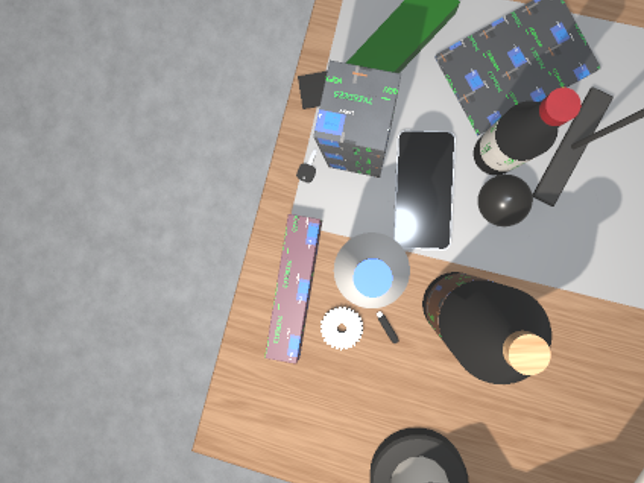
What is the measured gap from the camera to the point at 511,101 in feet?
2.148

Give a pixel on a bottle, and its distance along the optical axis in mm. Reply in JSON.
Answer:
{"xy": [489, 327], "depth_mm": 400}

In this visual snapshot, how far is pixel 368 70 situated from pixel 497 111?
0.252 m

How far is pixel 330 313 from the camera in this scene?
2.196 feet

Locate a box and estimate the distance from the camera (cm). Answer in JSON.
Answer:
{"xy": [356, 117], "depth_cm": 48.8}

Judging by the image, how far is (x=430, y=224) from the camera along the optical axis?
0.664 metres

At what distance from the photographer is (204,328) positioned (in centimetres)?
145.4

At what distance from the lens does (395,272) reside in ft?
1.492

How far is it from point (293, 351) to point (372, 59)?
15.52 inches

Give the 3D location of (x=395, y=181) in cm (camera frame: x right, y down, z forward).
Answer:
(10.0, -8.1, 67.2)

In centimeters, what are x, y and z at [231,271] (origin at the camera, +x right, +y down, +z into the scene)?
(-26.2, 8.7, 144.8)

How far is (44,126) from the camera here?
150.4cm

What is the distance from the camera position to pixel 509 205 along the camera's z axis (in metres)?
0.599

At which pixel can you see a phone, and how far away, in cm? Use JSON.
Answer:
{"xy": [424, 189], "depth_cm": 66.5}

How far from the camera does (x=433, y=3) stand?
2.108ft
